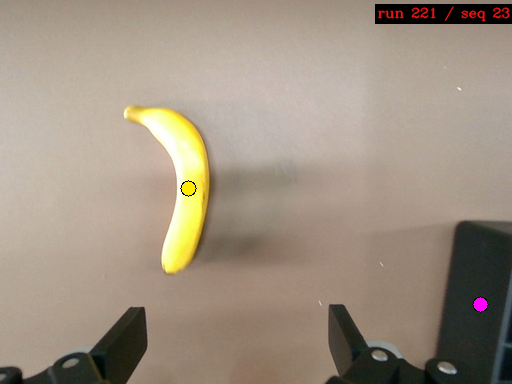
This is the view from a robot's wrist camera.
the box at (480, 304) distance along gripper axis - 15.7 centimeters
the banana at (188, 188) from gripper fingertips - 18.3 centimeters
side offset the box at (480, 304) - 24.6 centimeters right
